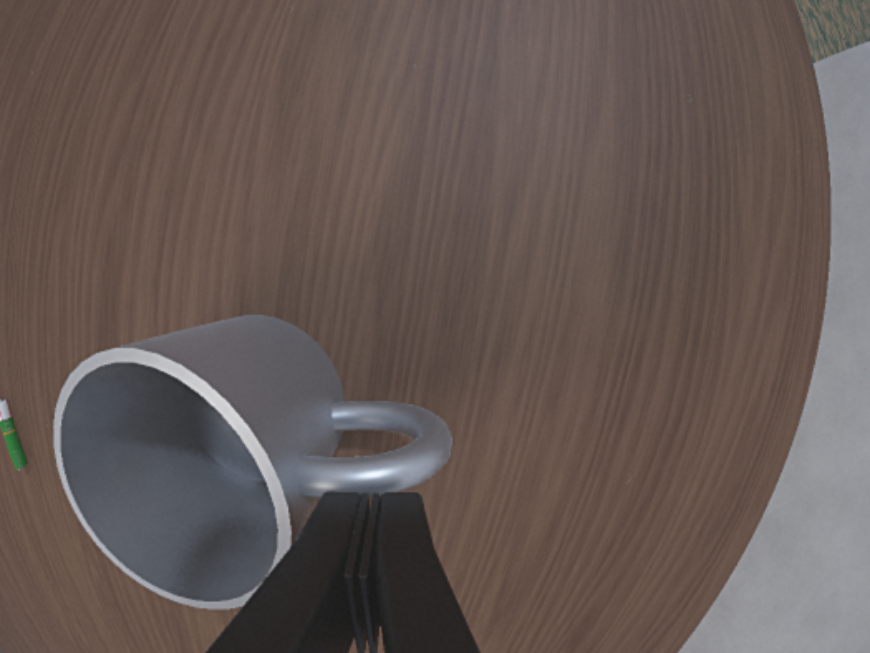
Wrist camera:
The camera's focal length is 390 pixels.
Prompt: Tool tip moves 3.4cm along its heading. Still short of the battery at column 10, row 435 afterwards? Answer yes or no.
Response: yes

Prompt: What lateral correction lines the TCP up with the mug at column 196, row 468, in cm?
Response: The left/right displacement of the mug at column 196, row 468 relative to the tool tip is 7.8cm to the left.

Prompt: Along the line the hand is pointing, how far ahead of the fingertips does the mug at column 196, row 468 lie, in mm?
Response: Along where the gripper points, the separation between its tips and the mug at column 196, row 468 is 50mm.

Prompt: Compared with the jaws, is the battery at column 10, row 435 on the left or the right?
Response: The battery at column 10, row 435 is positioned to the gripper's left.

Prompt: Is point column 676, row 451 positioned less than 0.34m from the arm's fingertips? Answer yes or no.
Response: yes

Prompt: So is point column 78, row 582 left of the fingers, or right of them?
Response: Point column 78, row 582 is positioned to the gripper's left.

